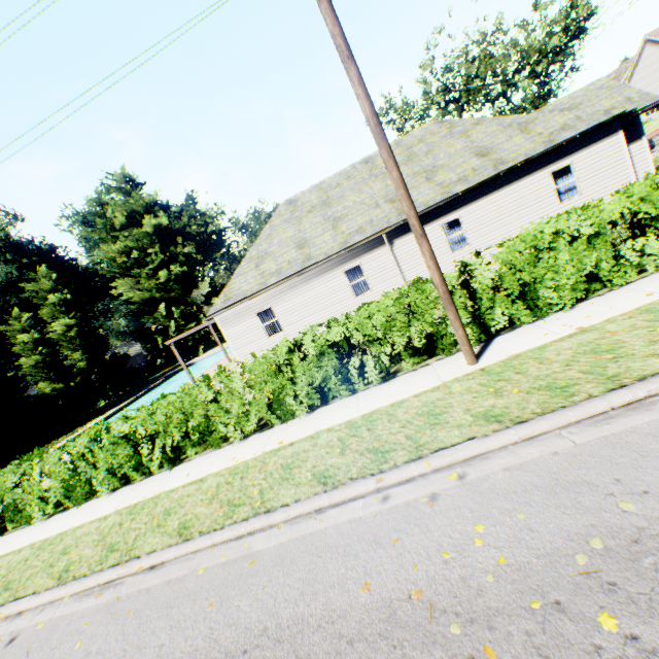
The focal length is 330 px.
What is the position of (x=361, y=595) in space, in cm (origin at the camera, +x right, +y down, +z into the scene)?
(32, 262, 324)

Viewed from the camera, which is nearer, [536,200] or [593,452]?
[593,452]

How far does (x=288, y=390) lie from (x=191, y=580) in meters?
3.94

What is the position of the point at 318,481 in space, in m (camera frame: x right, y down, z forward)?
(-0.17, 2.37, 5.14)

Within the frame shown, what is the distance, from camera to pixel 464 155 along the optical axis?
52.5 feet

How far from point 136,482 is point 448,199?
15.8 m

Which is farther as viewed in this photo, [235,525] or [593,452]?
[235,525]

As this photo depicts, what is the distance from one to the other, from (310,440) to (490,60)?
38.4m

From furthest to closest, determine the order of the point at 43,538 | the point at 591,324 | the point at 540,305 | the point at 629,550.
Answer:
the point at 43,538 > the point at 540,305 > the point at 591,324 > the point at 629,550

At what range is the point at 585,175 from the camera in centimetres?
1439

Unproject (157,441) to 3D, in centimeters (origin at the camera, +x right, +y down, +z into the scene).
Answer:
(-444, 287, 848)

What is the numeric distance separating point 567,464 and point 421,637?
7.49 ft

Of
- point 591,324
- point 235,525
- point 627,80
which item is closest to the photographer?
point 235,525

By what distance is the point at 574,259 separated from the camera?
21.4 feet

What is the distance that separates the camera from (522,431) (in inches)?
164

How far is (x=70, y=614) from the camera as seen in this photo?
5051 mm

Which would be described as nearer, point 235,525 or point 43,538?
point 235,525

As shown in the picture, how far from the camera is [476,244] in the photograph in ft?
50.6

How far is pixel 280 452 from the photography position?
664cm

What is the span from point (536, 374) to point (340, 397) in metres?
4.15

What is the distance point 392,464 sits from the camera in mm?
4695

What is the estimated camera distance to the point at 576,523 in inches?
117

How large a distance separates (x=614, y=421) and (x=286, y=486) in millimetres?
4558
